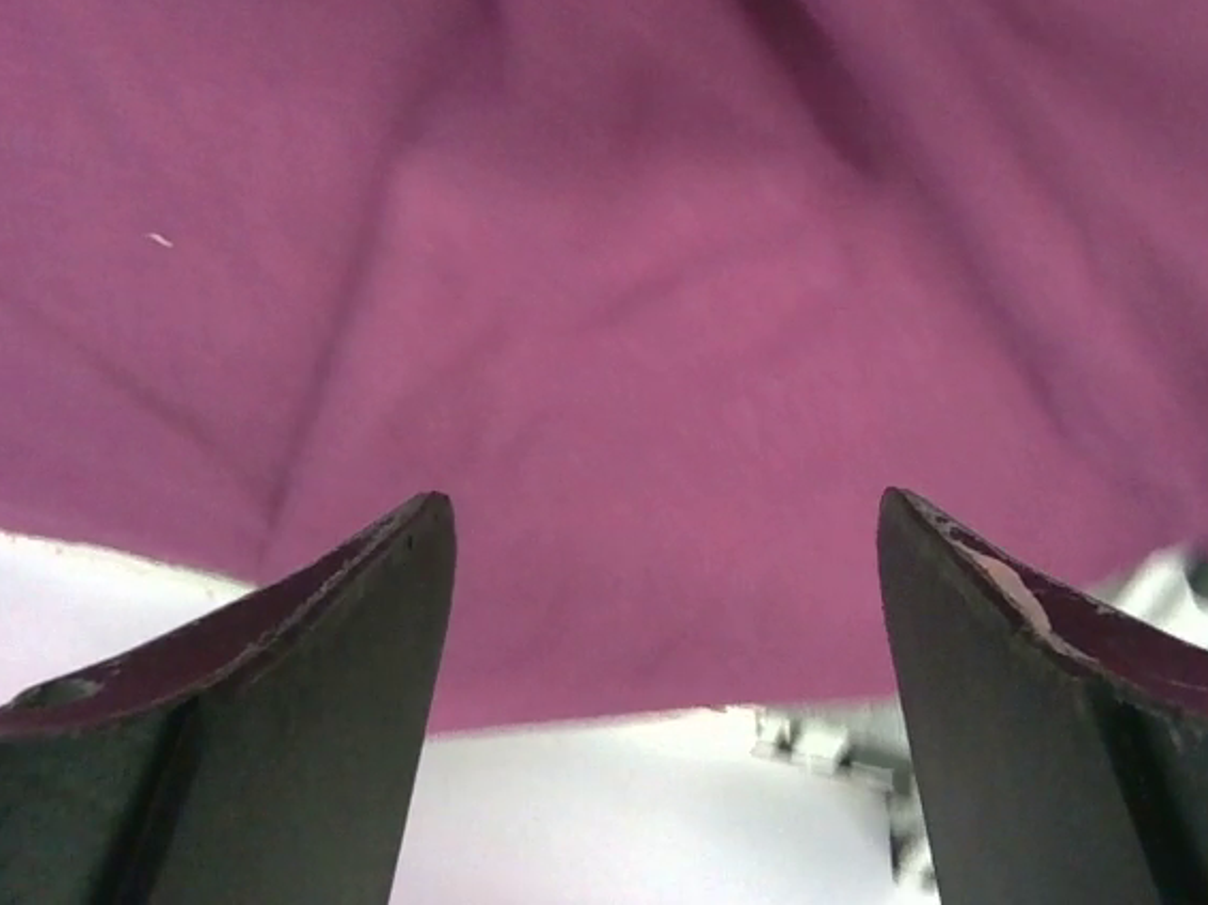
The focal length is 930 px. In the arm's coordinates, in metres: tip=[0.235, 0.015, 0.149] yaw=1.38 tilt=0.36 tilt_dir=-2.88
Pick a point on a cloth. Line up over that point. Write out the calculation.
Cloth: pixel (662, 210)
Going straight down, the gripper lands at: (742, 205)
Offset right in the picture ≈ -0.023 m
Offset up in the picture ≈ -0.003 m
Picture right, in the arm's axes = (cos(yaw), sin(yaw)) = (cos(1.38), sin(1.38)) = (0.190, 0.982)
Picture up, in the arm's axes = (-sin(yaw), cos(yaw)) = (-0.982, 0.190)
Move = offset right · picture right + offset up · picture up = -0.023 · (0.190, 0.982) + (-0.003) · (-0.982, 0.190) = (-0.001, -0.023) m
New position = tip + move = (0.235, 0.015) + (-0.001, -0.023) = (0.234, -0.008) m
Distance to move = √((-0.001)² + (-0.023)²) = 0.023 m
Lined up to begin with (within 0.02 m)? 0.023 ≥ 0.02, so no
